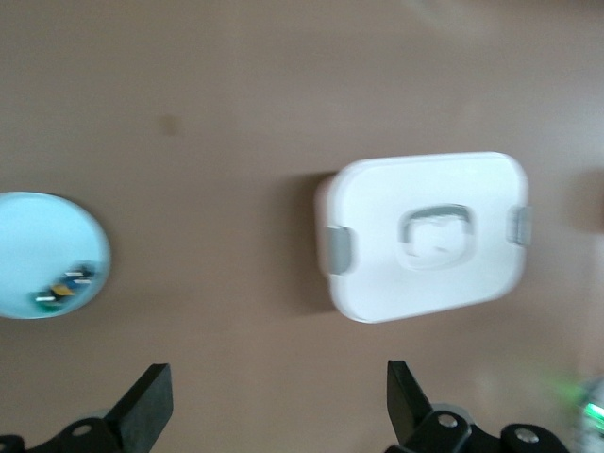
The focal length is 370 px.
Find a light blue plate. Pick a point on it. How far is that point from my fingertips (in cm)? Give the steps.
Where the fingertips would meet: at (282, 368), depth ≈ 16.4 cm
Light blue plate: at (49, 235), depth ≈ 53.5 cm
Ahead = object depth − fingertip depth = 53.5 − 16.4 = 37.1 cm
Right of the fingertips ≈ -36.7 cm
Down from the fingertips ≈ -5.5 cm
Distance = √(ahead² + right² + down²) = √(37.1² + (-36.7)² + (-5.5)²) = 52.5 cm
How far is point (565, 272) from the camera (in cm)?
84.9
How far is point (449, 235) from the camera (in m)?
0.555
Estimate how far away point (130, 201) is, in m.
0.561
